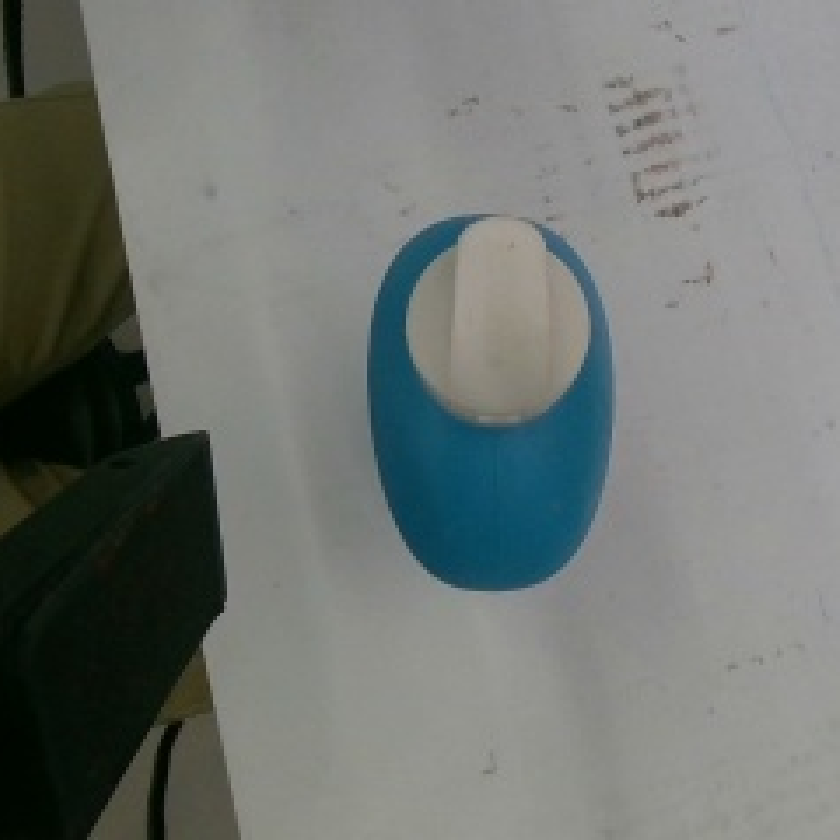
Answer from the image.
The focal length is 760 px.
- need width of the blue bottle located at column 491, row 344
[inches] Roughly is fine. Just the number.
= 2
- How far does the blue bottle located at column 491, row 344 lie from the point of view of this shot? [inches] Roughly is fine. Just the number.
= 5
